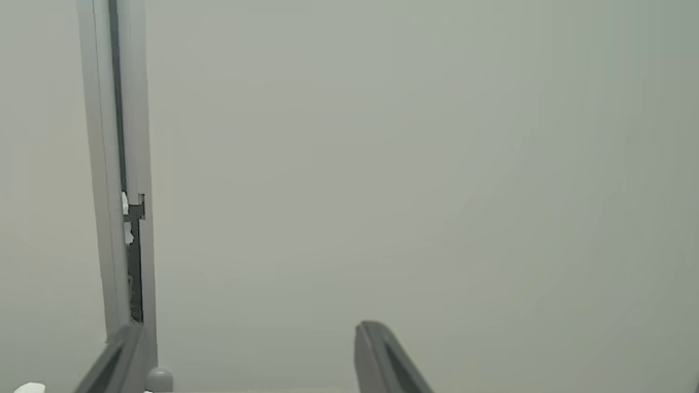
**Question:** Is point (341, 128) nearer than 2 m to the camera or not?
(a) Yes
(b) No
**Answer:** a

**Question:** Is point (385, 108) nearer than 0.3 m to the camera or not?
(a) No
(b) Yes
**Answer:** a

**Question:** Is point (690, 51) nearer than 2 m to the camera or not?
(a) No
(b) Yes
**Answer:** b

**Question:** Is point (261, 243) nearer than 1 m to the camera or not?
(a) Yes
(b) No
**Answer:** a

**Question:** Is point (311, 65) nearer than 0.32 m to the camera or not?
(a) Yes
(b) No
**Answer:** b

